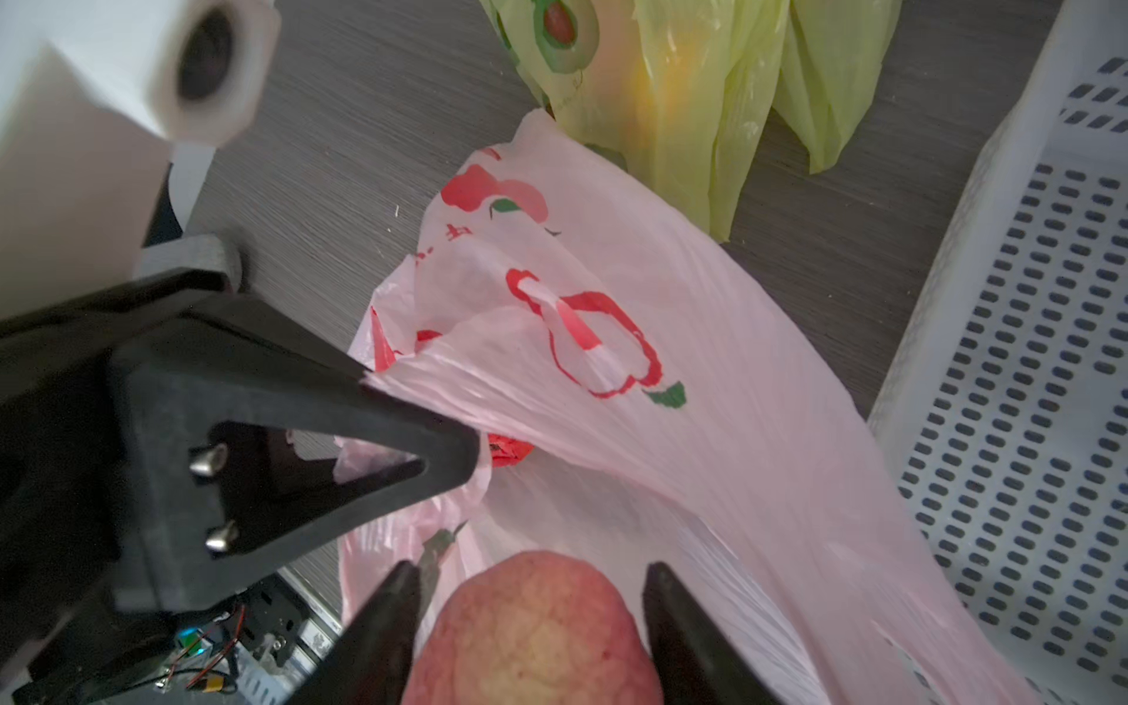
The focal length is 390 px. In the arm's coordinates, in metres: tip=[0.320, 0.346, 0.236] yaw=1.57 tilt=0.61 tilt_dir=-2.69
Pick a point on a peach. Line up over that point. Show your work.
Peach: pixel (537, 635)
Spot straight below the gripper: (545, 580)
Offset right in the image ≈ 0.004 m
Offset up in the image ≈ -0.001 m
Image right, in the arm's axes = (cos(yaw), sin(yaw)) = (cos(1.57), sin(1.57)) = (0.001, 1.000)
Image up, in the arm's axes = (-sin(yaw), cos(yaw)) = (-1.000, 0.001)
Move = offset right × image right + offset up × image up = 0.004 × (0.001, 1.000) + (-0.001) × (-1.000, 0.001) = (0.001, 0.004) m
Target = tip + move = (0.320, 0.346) + (0.001, 0.004) = (0.321, 0.350) m
Distance to move = √(0.001² + 0.004²) = 0.004 m
Lined up already (within 0.02 m)? 0.004 < 0.02, so yes
